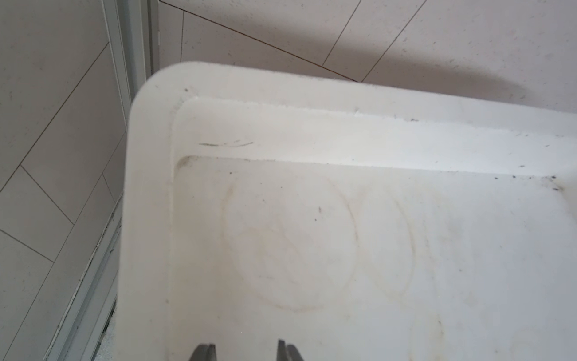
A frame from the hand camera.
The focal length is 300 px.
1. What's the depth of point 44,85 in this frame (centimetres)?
About 16.9 centimetres.
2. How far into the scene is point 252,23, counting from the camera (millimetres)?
Close to 245 millimetres.
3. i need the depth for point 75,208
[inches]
Maybe 10.0 inches.
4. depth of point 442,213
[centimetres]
Around 16.3 centimetres.
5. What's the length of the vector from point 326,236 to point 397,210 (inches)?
Straight line: 1.6 inches.
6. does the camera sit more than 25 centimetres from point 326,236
no
